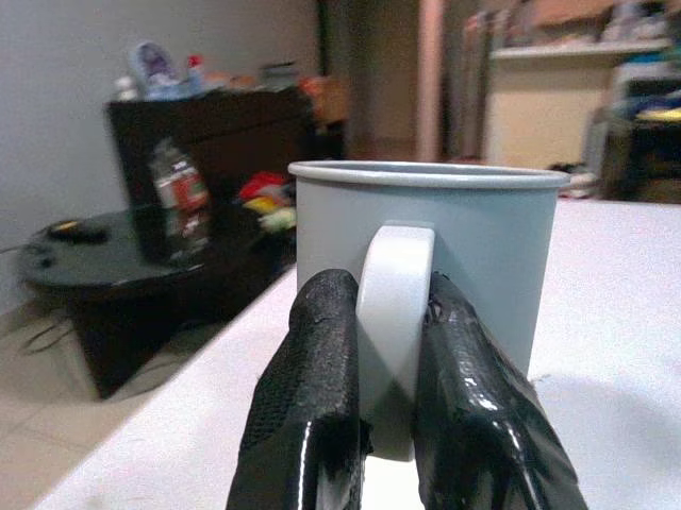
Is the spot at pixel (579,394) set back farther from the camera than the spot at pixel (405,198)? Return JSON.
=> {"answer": true}
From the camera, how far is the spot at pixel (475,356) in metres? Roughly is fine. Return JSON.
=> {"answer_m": 0.06}
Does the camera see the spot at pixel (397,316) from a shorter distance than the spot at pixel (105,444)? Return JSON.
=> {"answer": true}
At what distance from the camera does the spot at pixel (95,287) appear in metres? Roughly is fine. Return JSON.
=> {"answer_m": 0.95}
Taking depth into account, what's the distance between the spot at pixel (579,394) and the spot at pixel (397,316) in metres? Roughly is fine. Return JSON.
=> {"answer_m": 0.26}
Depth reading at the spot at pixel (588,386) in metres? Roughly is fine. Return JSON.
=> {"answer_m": 0.28}
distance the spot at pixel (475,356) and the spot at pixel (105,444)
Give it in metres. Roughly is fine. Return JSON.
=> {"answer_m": 0.26}
